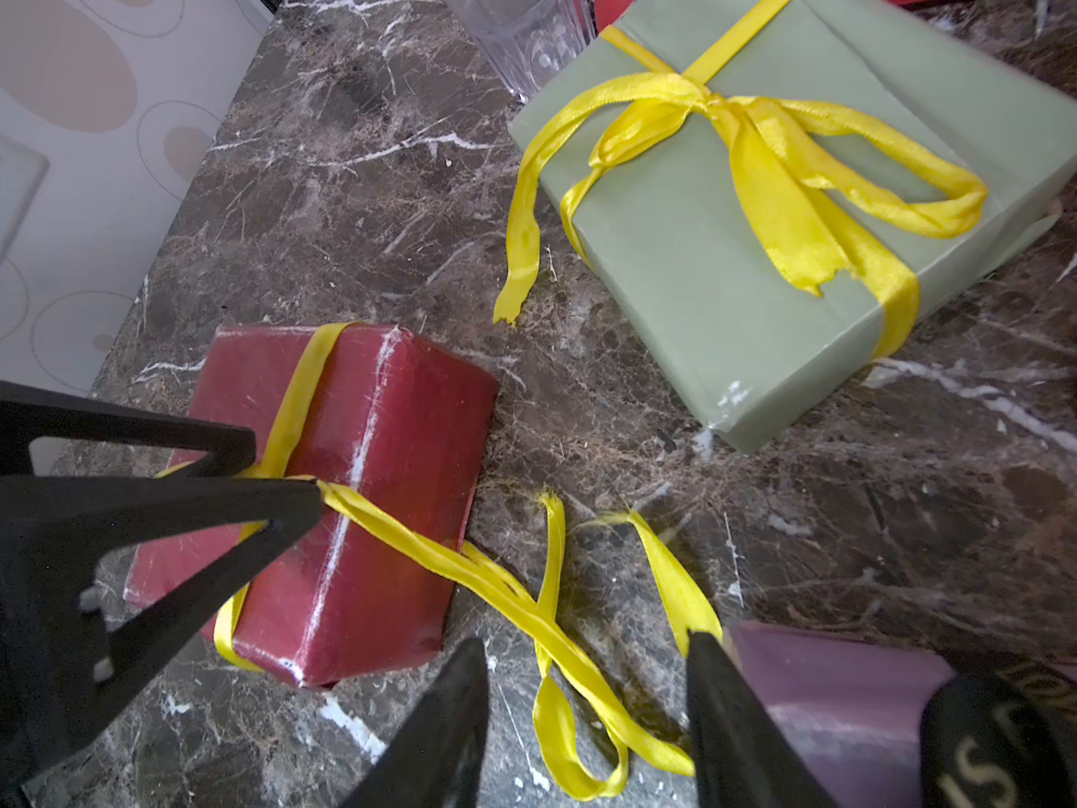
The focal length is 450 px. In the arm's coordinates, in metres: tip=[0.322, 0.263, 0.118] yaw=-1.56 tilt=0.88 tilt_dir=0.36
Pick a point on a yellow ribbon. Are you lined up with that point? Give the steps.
Yellow ribbon: pixel (814, 242)
Where the gripper would land if lowered straight down: (681, 621)
Gap right in the image ≈ 0.060 m
Gap up in the image ≈ 0.105 m
Image right, in the arm's axes = (cos(yaw), sin(yaw)) = (cos(-1.56), sin(-1.56)) = (0.011, -1.000)
Image up, in the arm's axes = (-sin(yaw), cos(yaw)) = (1.000, 0.011)
Move = gap right · image right + gap up · image up = 0.060 · (0.011, -1.000) + 0.105 · (1.000, 0.011) = (0.106, -0.059) m
Target = tip + move = (0.322, 0.263) + (0.106, -0.059) = (0.428, 0.204) m
Length of the move = √(0.106² + (-0.059)²) = 0.121 m
Lined up (within 0.02 m)? 0.121 ≥ 0.02, so no
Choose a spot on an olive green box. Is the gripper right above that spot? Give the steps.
Olive green box: pixel (756, 346)
Where the gripper would land if lowered straight down: (681, 621)
Gap right in the image ≈ 0.040 m
Gap up in the image ≈ 0.081 m
Image right, in the arm's axes = (cos(yaw), sin(yaw)) = (cos(-1.56), sin(-1.56)) = (0.011, -1.000)
Image up, in the arm's axes = (-sin(yaw), cos(yaw)) = (1.000, 0.011)
Move = gap right · image right + gap up · image up = 0.040 · (0.011, -1.000) + 0.081 · (1.000, 0.011) = (0.081, -0.039) m
Target = tip + move = (0.322, 0.263) + (0.081, -0.039) = (0.403, 0.224) m
Length of the move = √(0.081² + (-0.039)²) = 0.090 m
Lined up (within 0.02 m)? 0.090 ≥ 0.02, so no
